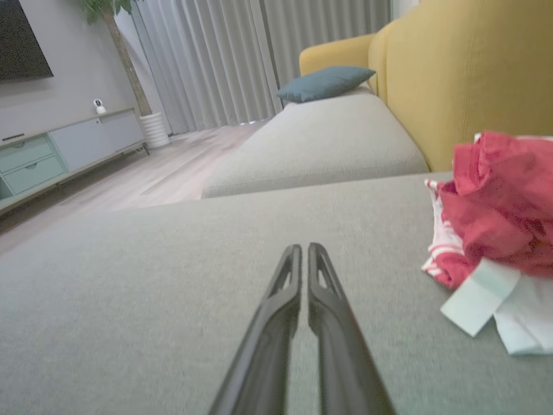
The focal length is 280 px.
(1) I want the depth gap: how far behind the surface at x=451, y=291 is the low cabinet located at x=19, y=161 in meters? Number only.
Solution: 1.82
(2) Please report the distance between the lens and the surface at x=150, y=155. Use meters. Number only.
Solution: 3.24
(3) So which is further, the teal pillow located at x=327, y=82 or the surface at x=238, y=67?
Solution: surface at x=238, y=67
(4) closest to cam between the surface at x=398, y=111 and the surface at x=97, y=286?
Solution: surface at x=97, y=286
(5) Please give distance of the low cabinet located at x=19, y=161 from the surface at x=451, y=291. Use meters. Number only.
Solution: 2.62
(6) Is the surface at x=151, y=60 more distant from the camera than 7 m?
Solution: no
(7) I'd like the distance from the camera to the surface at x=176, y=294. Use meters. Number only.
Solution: 0.28
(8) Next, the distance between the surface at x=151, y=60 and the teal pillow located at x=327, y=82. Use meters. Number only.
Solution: 3.21
